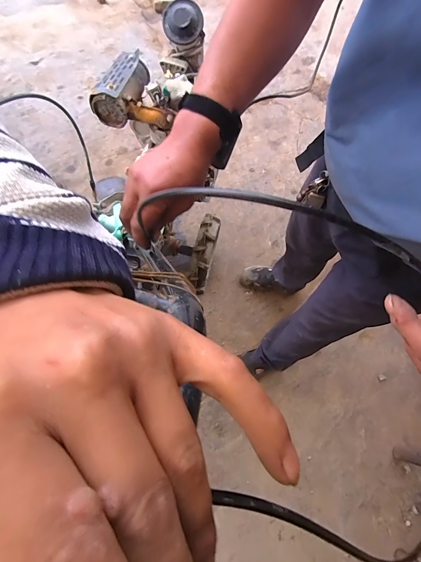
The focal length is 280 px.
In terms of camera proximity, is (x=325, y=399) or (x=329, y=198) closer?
(x=329, y=198)

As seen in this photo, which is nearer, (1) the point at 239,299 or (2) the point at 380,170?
(2) the point at 380,170

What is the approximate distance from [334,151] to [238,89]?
0.463 feet

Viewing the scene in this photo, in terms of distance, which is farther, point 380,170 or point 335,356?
point 335,356

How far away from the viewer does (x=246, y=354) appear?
3.838 ft

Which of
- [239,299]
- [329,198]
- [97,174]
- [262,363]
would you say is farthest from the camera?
[97,174]

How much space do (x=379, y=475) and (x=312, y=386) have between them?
1.259 ft

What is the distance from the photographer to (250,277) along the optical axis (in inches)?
51.82

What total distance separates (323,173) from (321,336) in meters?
0.438

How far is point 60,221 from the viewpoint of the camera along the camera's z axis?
0.485ft

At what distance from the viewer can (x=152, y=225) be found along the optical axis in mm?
336

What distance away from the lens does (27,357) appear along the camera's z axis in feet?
0.260

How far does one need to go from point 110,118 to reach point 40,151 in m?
1.120

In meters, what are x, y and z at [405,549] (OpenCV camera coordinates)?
(0.676, 0.920, 1.013)

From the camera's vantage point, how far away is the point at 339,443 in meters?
1.131

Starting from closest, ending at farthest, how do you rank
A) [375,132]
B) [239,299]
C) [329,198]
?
[375,132] < [329,198] < [239,299]

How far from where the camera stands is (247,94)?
13.29 inches

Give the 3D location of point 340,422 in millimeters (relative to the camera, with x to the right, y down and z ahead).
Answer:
(529, 565, 1158)

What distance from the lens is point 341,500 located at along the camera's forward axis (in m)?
1.118

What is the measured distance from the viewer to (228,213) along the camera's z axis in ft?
4.694

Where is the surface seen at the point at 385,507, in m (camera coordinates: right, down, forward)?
(0.660, 0.841, 1.089)

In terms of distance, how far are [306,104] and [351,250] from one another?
1.625 meters

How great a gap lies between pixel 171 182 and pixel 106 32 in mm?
2226
